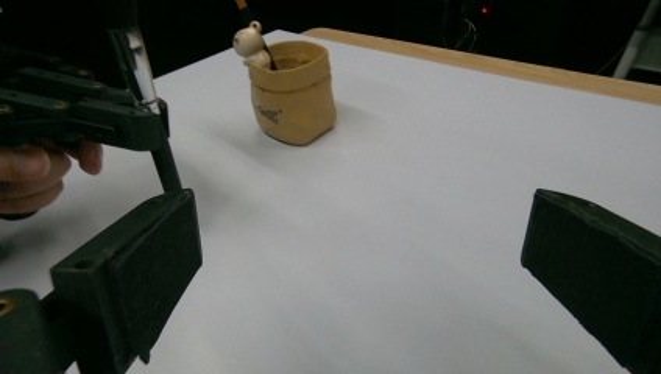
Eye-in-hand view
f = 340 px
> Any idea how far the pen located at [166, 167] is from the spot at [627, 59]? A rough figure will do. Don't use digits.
One hundred sixty-six centimetres.
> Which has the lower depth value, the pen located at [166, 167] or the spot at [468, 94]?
The pen located at [166, 167].
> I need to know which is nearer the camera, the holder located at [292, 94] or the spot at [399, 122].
The holder located at [292, 94].
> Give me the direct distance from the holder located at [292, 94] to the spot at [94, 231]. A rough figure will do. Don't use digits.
Twenty centimetres.
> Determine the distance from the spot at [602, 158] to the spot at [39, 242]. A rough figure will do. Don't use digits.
Forty-five centimetres.
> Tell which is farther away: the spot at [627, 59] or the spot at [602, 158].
The spot at [627, 59].
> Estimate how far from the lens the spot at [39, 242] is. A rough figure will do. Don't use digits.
Twenty-seven centimetres.
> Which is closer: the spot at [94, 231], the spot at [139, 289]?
The spot at [139, 289].
